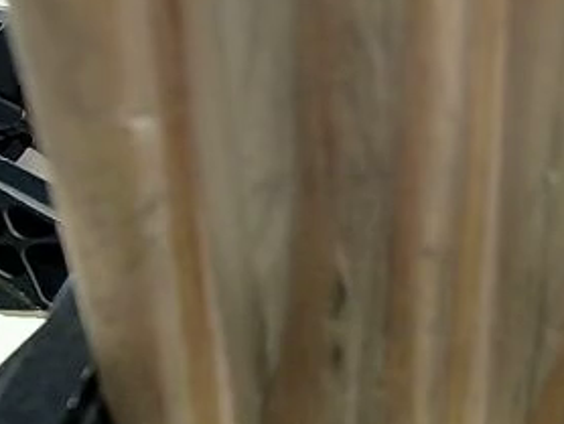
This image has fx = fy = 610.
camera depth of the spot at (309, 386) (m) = 0.058
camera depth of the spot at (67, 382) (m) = 0.061
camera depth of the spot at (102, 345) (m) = 0.060
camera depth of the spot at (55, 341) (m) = 0.066
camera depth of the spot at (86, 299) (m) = 0.059
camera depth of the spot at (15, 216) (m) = 0.166
